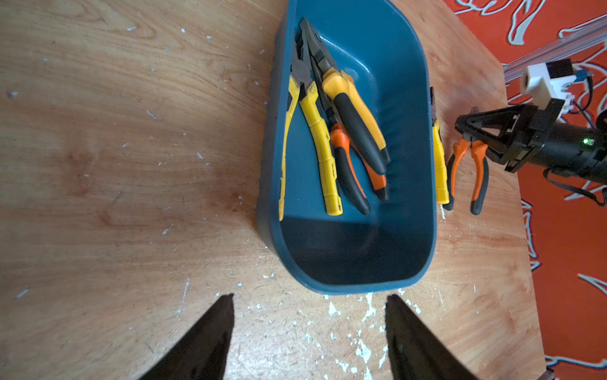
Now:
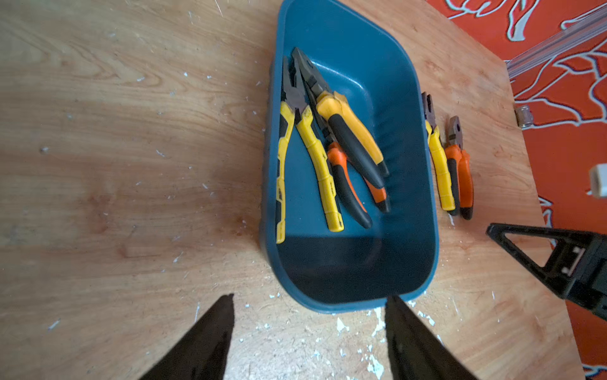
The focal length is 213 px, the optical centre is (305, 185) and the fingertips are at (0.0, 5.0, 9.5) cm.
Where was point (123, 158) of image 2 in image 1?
[108, 115]
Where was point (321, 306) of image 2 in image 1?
[321, 286]
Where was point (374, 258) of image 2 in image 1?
[370, 245]
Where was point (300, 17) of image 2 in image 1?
out of view
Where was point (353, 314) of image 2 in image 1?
[345, 299]
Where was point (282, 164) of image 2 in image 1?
[285, 140]
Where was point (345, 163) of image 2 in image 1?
[347, 146]
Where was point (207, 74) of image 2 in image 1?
[207, 33]
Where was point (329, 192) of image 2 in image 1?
[330, 174]
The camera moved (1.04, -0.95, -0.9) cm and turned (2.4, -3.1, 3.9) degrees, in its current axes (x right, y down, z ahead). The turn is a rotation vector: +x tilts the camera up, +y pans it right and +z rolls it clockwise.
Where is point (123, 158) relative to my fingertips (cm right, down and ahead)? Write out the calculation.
In image 1: (108, 115)
Lens distortion: small, but non-square pixels can throw off triangulation
Depth by eye ~ 15.2 cm
Right of the camera ~ -13.1 cm
Down from the camera ~ -1.8 cm
Offset = (right, down, depth) - fingertips = (-13.1, -1.8, 15.2) - (0.0, 5.0, 9.5) = (-13.1, -6.8, 5.7) cm
Between the fingers? no
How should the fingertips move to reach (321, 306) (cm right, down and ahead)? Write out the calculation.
In image 1: (321, 286)
Lens distortion: small
With the camera's turn undone = (321, 286) rotated by (-2.4, 3.1, -3.9) degrees = (340, 296)
Disparity in x = 340 - 321 = 19 px
Pixels from centre = 340 - 305 = 35 px
Depth = (focal length * move right - pixels from centre * move ahead) / disparity = (213 * 1.04 - 35 * (-0.9)) / 19 = (221.52 - (-31.5)) / 19 = 253.02 / 19 = 13.3 cm
Right of the camera ~ 1.0 cm
Down from the camera ~ 7.0 cm
Offset = (right, down, depth) - fingertips = (1.0, 7.0, 13.3) - (0.0, 5.0, 9.5) = (1.0, 2.0, 3.8) cm
Between the fingers? no
